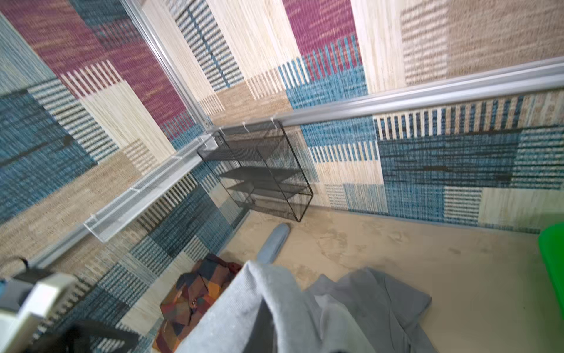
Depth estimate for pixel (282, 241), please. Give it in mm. about 708 millimeters
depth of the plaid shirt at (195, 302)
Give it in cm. about 61.2 centimeters
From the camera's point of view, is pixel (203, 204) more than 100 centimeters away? no
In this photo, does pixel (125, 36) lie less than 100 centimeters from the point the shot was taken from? yes
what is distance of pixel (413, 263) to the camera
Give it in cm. about 50.3 centimeters
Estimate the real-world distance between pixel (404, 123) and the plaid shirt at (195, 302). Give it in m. about 0.749 meters
